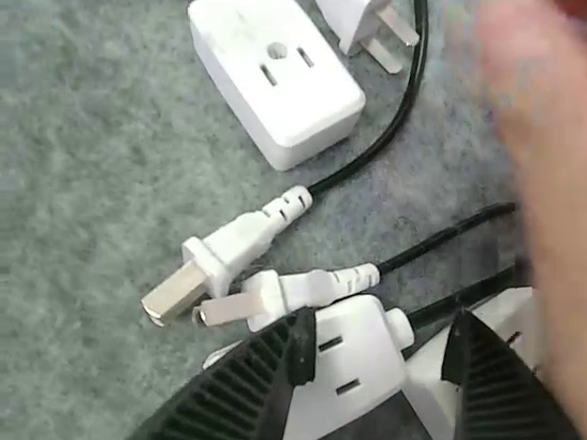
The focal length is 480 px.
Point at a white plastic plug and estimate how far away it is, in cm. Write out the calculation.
Pixel: (275, 69)
Edge pixels: (225, 97), (319, 32)
Span in the image = √((319 − 225)² + (97 − 32)²) = 114 px
True span ≈ 3.3 cm
Depth = focal length × true span ÷ span in the image = 480 × 3.3 ÷ 114 = 13.9 cm
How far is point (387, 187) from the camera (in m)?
0.16
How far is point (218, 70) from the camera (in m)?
0.14
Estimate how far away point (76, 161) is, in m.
0.13
